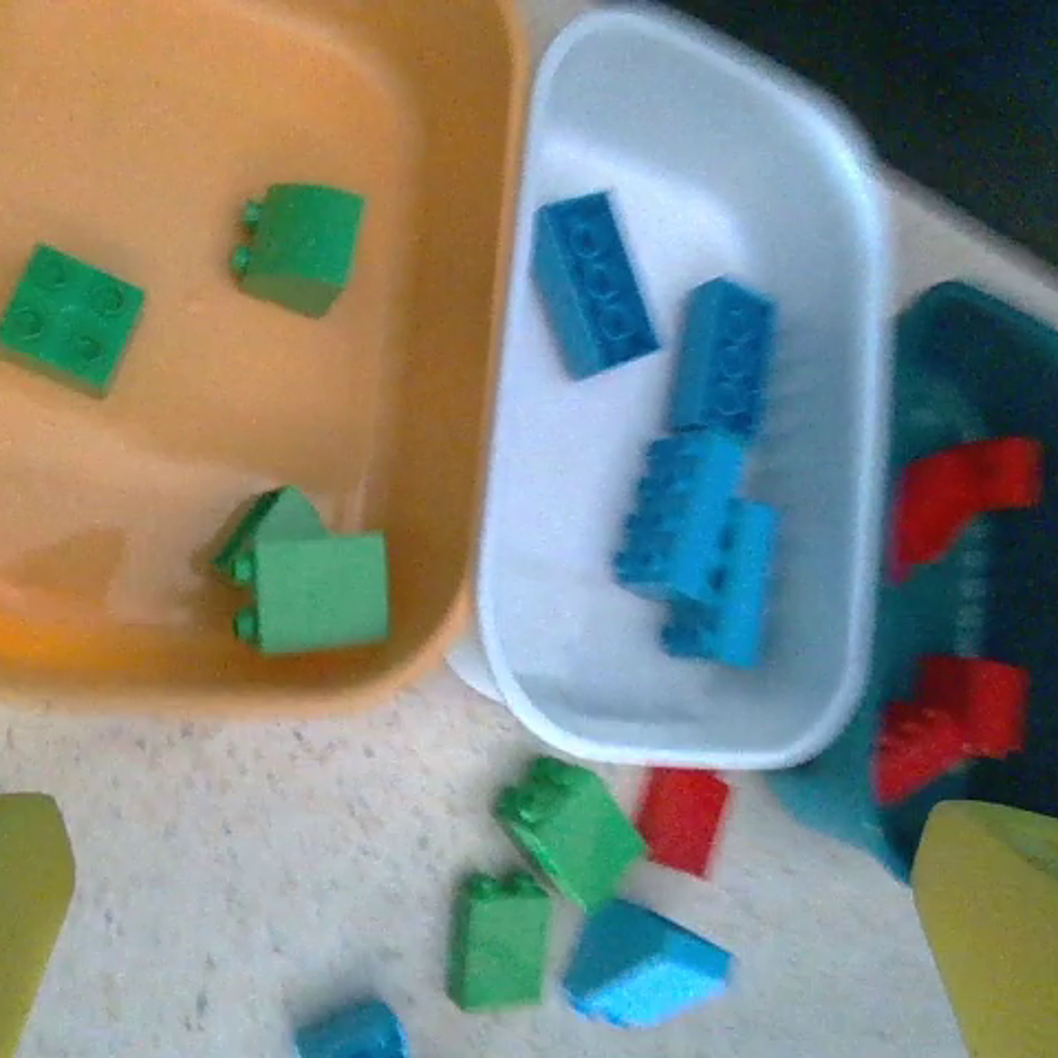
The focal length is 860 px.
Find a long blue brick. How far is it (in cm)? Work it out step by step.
Position in the image: (721, 629)
Edge pixels: (709, 657), (737, 501)
Apparent size = sqrt((737 - 709)**2 + (657 - 501)**2) = 158 px
Real size ~ 6.1 cm
Distance from the camera = focal length * real size / apparent size = 860 * 6.1 / 158 = 33.2 cm
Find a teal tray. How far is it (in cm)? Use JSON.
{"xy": [1019, 594], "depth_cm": 41.8}
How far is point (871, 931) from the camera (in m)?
0.396
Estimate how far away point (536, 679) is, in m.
0.318
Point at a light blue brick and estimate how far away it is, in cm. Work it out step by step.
Position in the image: (638, 970)
Edge pixels: (579, 943), (697, 1002)
Apparent size = sqrt((697 - 579)**2 + (1002 - 943)**2) = 132 px
Real size ~ 4.6 cm
Distance from the camera = focal length * real size / apparent size = 860 * 4.6 / 132 = 30.0 cm
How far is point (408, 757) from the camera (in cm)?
30.2
